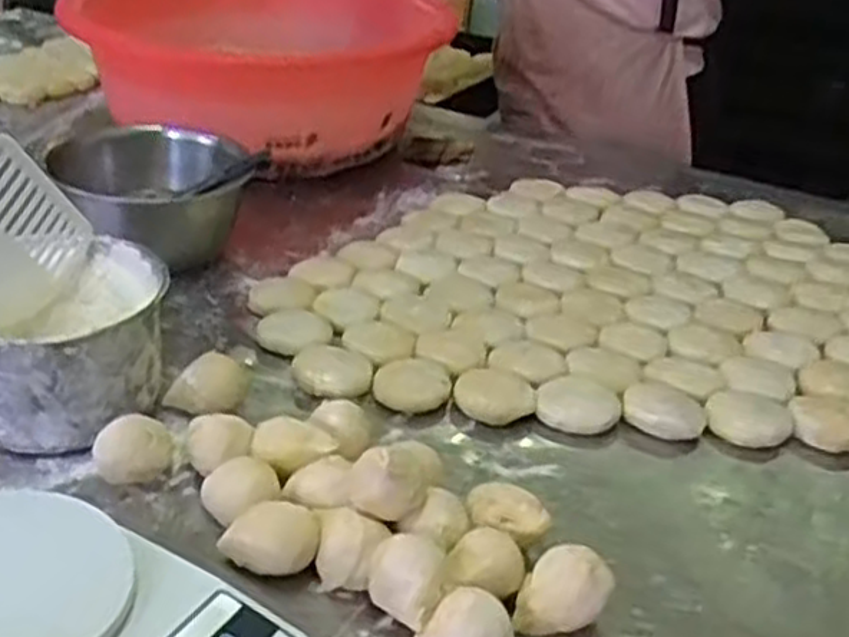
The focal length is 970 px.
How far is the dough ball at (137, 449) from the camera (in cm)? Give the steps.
Opposite edges: (91, 449), (174, 448)
Real size ≈ 5.1 cm
Size in the image = √((174 - 91)² + (449 - 448)²) = 83 px
Depth = focal length · real size / size in the image = 970 · 5.1 / 83 = 59.6 cm
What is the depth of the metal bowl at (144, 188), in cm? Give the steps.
Opposite edges: (46, 171), (252, 171)
Real size ≈ 18.5 cm
Size in the image = 252 - 46 = 206 px
Depth = focal length · real size / size in the image = 970 · 18.5 / 206 = 87.1 cm
